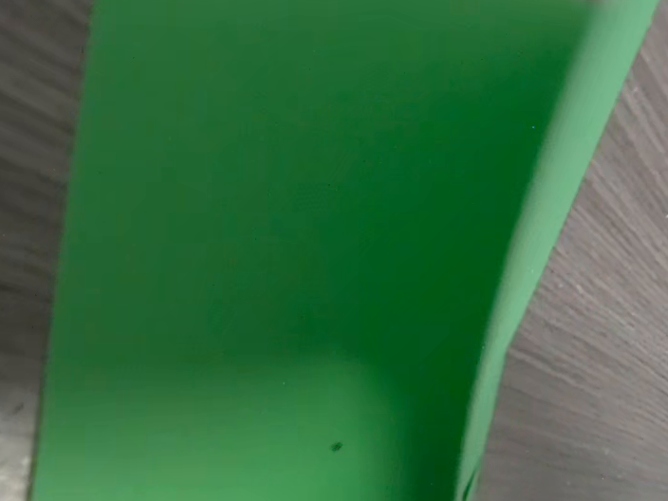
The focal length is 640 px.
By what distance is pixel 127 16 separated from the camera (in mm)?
85

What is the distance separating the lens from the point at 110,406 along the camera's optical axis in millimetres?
102

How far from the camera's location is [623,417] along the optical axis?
21.4cm

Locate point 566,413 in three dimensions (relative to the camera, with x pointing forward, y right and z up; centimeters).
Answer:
(18.8, 7.3, -4.7)

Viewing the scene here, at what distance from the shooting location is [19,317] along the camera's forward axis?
92 millimetres

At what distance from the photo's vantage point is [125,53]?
0.283ft

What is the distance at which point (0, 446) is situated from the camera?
97mm

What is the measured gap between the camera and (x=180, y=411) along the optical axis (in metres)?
0.11

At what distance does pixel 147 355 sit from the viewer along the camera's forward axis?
0.10 meters

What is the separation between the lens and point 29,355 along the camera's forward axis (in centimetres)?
9.5

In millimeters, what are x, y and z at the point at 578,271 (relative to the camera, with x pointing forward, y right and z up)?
(165, 67, -5)
